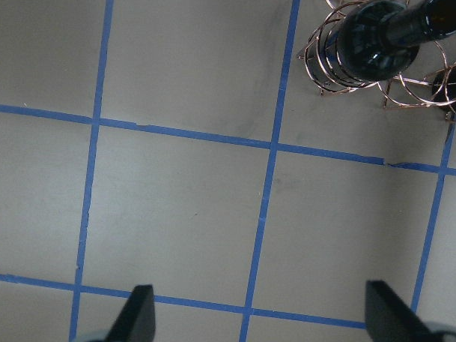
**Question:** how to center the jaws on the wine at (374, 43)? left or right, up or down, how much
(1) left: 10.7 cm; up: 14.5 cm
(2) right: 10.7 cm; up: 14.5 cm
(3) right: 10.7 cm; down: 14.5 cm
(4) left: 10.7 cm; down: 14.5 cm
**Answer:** 2

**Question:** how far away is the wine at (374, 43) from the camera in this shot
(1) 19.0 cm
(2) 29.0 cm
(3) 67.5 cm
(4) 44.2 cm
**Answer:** 2

